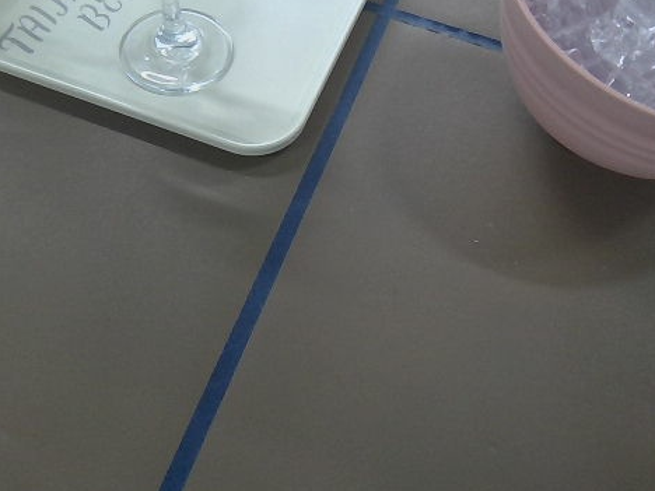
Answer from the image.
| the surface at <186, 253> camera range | 349 mm |
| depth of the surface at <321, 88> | 396 mm |
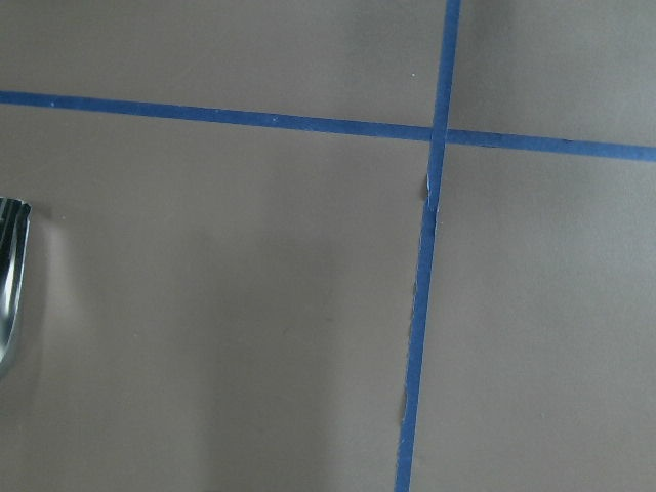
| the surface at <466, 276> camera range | 330 mm |
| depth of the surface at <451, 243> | 332 mm |
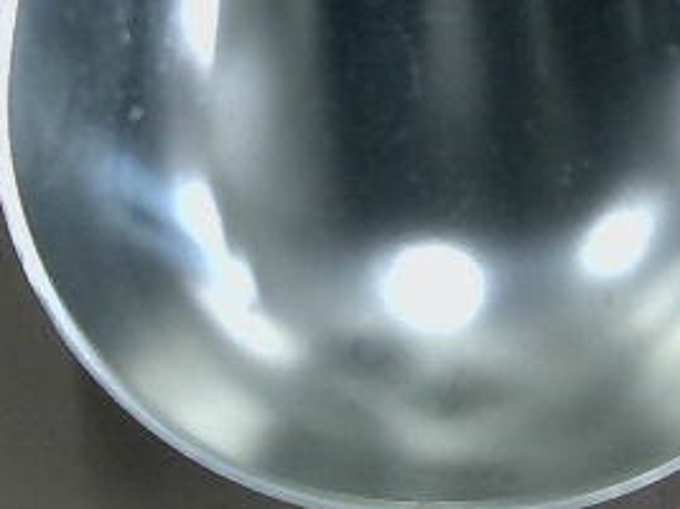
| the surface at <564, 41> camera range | 158 mm |
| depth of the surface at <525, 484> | 134 mm |
